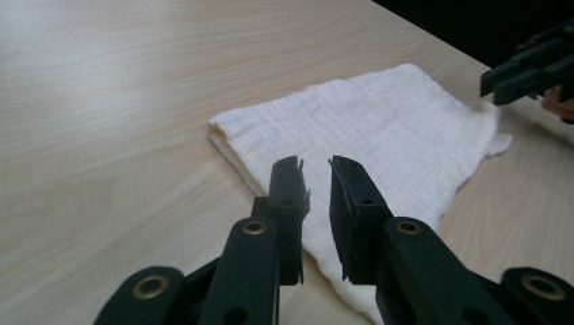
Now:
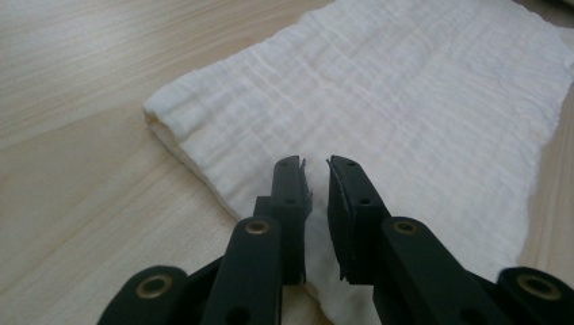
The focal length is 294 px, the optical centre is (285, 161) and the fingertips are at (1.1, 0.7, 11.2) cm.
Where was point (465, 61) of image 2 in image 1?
[413, 129]
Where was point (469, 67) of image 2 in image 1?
[415, 132]
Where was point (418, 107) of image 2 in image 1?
[376, 150]
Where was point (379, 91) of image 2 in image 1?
[351, 136]
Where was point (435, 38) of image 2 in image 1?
[395, 112]
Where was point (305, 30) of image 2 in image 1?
[308, 95]
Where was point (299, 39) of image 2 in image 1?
[304, 100]
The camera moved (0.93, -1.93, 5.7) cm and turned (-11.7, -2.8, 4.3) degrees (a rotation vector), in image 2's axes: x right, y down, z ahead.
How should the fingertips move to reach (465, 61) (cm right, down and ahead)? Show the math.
Same point in image 1: (413, 129)
Lens distortion: small
Without the rotation = (413, 129) rotated by (11.7, 2.8, -4.3) degrees = (432, 53)
Parallax in x = 432 − 465 = -33 px
Pixels from centre = 432 − 285 = 147 px
Depth = (focal length × move right − pixels from centre × move ahead) ÷ parallax = (294 × 0.93 − 147 × 5.7) ÷ (-33) = (273.42 − 837.9) ÷ (-33) = -564.48 ÷ (-33) = 17.1 cm
Right of the camera ≈ 10.6 cm
Down from the camera ≈ -5.9 cm
Offset = (right, down, depth) − fingertips = (10.6, -5.9, 17.1) − (1.1, 0.7, 11.2) = (9.5, -6.6, 5.9) cm
Is that point where the fingertips would close? no
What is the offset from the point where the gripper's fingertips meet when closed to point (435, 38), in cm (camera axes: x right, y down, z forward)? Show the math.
Same point in image 1: (395, 112)
Lens distortion: small
Without the rotation = (395, 112) rotated by (11.7, 2.8, -4.3) degrees = (412, 36)
Parallax in x = 412 − 435 = -23 px
Pixels from centre = 412 − 285 = 127 px
Depth = (focal length × move right − pixels from centre × move ahead) ÷ parallax = (294 × 0.93 − 127 × 5.7) ÷ (-23) = (273.42 − 723.9) ÷ (-23) = -450.48 ÷ (-23) = 19.6 cm
Right of the camera = (x − centre x) × depth ÷ focal length = (435 − 285) × 19.6 ÷ 294 = 10.0 cm
Down from the camera = (y − centre y) × depth ÷ focal length = (38 − 161) × 19.6 ÷ 294 = -8.2 cm
Offset = (right, down, depth) − fingertips = (10.0, -8.2, 19.6) − (1.1, 0.7, 11.2) = (8.9, -8.9, 8.4) cm
Is that point where the fingertips would close? no
